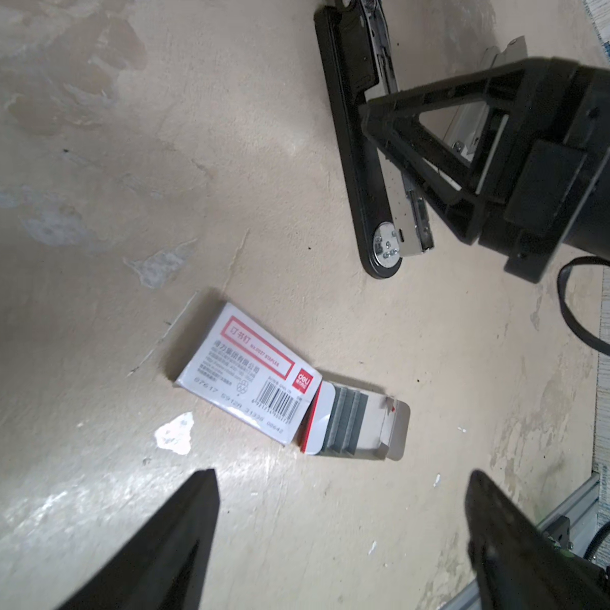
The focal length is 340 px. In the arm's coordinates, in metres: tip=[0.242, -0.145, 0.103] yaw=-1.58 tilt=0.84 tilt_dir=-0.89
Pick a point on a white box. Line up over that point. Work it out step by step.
White box: at (244, 371)
Spot straight below the gripper: (209, 412)
Error right in the picture ≈ 0.012 m
Error up in the picture ≈ 0.018 m
Picture right, in the arm's axes = (cos(yaw), sin(yaw)) = (cos(-1.58), sin(-1.58)) = (-0.009, -1.000)
Picture up, in the arm's axes = (-sin(yaw), cos(yaw)) = (1.000, -0.009)
Move = error right · picture right + error up · picture up = 0.012 · (-0.009, -1.000) + 0.018 · (1.000, -0.009) = (0.018, -0.012) m
Target = tip + move = (0.242, -0.145) + (0.018, -0.012) = (0.260, -0.157) m
Length of the move = √(0.018² + (-0.012)²) = 0.022 m
Lined up already (within 0.02 m)? 0.022 ≥ 0.02, so no
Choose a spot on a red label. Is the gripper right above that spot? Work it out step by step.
Red label: at (302, 382)
Spot straight below the gripper: (209, 412)
Error right in the picture ≈ 0.046 m
Error up in the picture ≈ 0.009 m
Picture right, in the arm's axes = (cos(yaw), sin(yaw)) = (cos(-1.58), sin(-1.58)) = (-0.009, -1.000)
Picture up, in the arm's axes = (-sin(yaw), cos(yaw)) = (1.000, -0.009)
Move = error right · picture right + error up · picture up = 0.046 · (-0.009, -1.000) + 0.009 · (1.000, -0.009) = (0.009, -0.046) m
Target = tip + move = (0.242, -0.145) + (0.009, -0.046) = (0.251, -0.191) m
Length of the move = √(0.009² + (-0.046)²) = 0.047 m
Lined up (within 0.02 m)? 0.047 ≥ 0.02, so no
